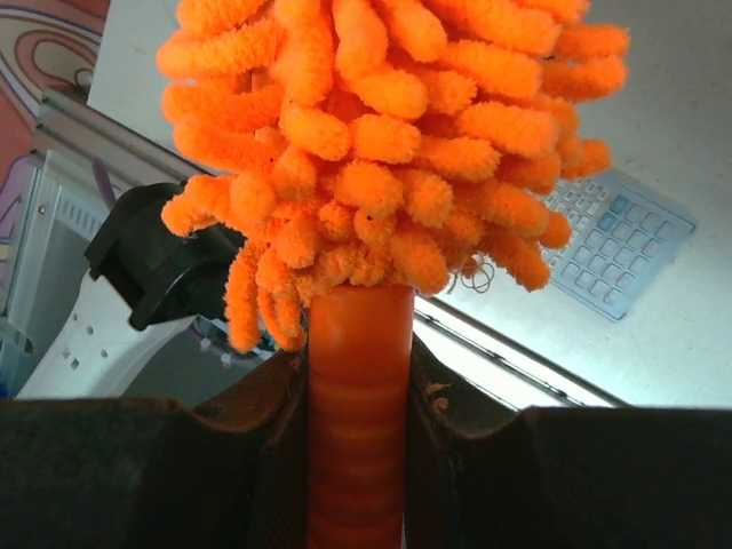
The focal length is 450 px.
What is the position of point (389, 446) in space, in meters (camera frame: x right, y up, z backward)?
(0.006, -0.040, -0.109)

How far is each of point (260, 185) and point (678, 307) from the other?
31.7 centimetres

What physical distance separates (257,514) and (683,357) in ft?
1.081

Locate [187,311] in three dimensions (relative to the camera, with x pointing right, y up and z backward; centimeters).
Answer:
(-12.1, -2.2, -30.8)

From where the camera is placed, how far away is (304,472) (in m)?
0.111

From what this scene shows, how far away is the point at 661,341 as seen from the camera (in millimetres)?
307

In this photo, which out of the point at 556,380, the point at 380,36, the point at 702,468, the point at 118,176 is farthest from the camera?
the point at 118,176

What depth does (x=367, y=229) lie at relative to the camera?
9.1cm

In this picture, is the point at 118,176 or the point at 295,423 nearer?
the point at 295,423

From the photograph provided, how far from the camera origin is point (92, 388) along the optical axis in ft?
1.031

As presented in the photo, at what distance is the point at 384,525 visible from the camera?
111 millimetres

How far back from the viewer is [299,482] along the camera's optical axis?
10.5 cm

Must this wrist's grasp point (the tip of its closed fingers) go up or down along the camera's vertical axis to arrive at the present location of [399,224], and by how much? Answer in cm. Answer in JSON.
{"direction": "up", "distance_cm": 2.9}

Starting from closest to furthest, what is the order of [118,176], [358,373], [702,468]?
[702,468] → [358,373] → [118,176]

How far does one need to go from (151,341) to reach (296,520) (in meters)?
0.246

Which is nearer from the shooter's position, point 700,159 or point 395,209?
point 395,209

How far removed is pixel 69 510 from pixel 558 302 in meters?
0.337

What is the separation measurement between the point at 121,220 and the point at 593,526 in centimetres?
30.8

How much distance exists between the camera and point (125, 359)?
1.022ft

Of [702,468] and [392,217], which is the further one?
[392,217]

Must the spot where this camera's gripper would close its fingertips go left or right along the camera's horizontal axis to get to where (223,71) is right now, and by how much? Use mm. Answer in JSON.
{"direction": "left", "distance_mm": 27}

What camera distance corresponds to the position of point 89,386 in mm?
313

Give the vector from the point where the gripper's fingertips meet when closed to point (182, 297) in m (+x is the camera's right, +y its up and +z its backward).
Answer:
(-0.115, 0.006, -0.140)

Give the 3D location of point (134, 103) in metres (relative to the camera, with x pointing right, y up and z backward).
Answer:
(-0.230, 0.176, -0.448)

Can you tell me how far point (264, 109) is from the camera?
0.092m

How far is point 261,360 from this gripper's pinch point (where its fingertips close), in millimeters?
302

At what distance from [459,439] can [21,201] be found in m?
0.627
